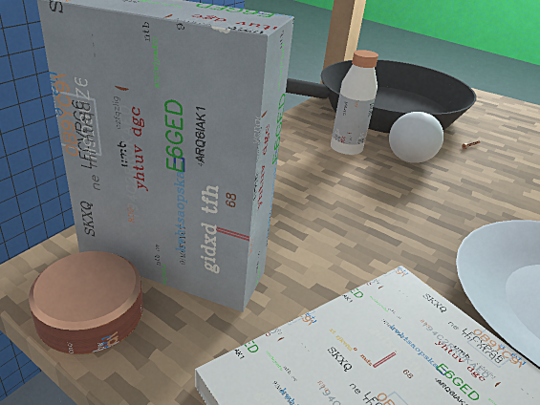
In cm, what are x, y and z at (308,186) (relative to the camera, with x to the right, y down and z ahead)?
(4.5, -1.9, 57.3)

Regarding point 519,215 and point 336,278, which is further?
point 519,215

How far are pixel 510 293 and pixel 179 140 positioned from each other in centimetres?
33.0

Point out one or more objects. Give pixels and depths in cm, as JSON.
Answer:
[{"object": "ball", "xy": [416, 137], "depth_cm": 60.3}, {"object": "box", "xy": [170, 132], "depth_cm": 32.6}, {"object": "bottle", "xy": [356, 104], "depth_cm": 61.0}, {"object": "can", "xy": [86, 302], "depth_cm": 34.4}]

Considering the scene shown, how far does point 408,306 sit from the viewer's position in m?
0.40

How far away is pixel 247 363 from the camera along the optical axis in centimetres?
33.3

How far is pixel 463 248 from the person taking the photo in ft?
1.52

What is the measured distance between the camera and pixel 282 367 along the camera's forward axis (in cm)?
33.4

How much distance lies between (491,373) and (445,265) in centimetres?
14.1

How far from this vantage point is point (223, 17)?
295mm

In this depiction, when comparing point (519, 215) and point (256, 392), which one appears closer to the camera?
point (256, 392)

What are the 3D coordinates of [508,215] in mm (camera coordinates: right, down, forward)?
(271, 14, 562)

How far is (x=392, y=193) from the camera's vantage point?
0.58m

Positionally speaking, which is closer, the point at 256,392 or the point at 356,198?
the point at 256,392

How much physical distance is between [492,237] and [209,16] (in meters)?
0.36

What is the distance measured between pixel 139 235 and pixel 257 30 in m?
0.20

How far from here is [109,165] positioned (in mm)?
362

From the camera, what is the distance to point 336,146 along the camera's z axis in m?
0.65
